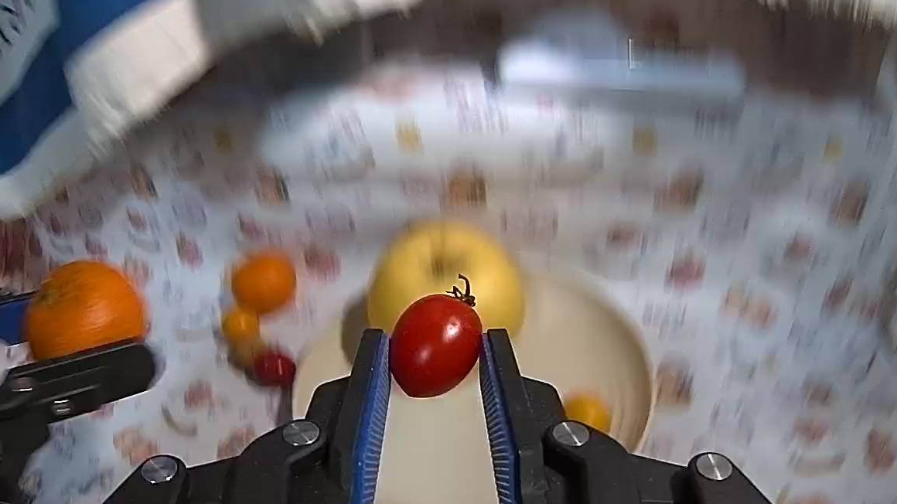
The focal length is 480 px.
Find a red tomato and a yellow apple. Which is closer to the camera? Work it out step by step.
Red tomato: at (436, 338), depth ≈ 11.5 cm
Yellow apple: at (428, 258), depth ≈ 25.4 cm
Compare the depths: 11.5 < 25.4
Closer to the camera: red tomato
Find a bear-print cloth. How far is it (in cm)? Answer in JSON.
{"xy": [758, 237], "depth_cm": 26.4}
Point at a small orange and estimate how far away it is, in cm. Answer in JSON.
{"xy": [264, 283], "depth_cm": 32.2}
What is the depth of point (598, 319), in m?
0.278
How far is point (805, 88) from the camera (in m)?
0.222
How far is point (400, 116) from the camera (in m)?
0.269
